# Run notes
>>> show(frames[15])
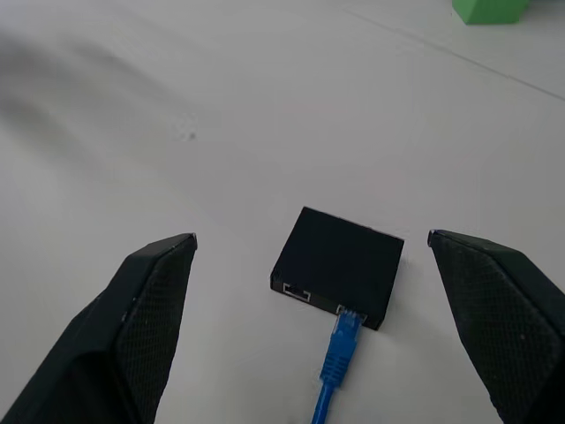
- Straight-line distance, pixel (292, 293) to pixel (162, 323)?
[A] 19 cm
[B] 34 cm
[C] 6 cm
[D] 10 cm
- D
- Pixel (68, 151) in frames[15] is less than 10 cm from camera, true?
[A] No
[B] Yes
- A
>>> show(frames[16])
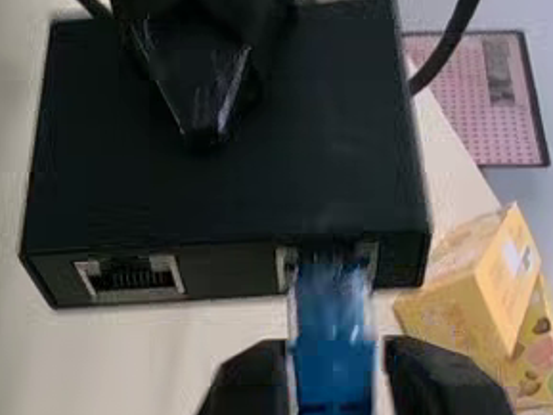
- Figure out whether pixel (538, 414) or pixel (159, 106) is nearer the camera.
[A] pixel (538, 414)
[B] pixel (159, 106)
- B
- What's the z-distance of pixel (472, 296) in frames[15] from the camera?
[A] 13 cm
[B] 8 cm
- B
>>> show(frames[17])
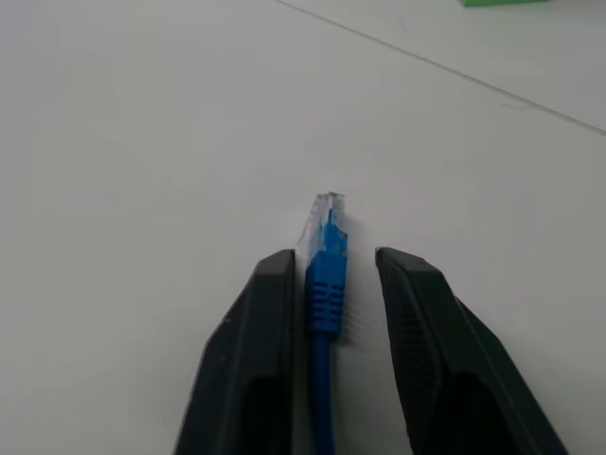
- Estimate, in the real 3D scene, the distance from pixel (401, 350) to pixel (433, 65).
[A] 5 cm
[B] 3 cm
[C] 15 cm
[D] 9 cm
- C
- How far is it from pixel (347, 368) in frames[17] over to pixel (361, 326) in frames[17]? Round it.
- 1 cm
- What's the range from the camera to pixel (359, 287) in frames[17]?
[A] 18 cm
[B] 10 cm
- B
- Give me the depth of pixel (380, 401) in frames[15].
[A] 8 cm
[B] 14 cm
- B
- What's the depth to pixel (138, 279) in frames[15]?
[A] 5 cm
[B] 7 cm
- B
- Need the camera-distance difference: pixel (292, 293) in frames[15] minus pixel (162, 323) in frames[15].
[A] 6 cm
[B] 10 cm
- B
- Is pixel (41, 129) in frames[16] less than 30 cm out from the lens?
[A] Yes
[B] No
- A
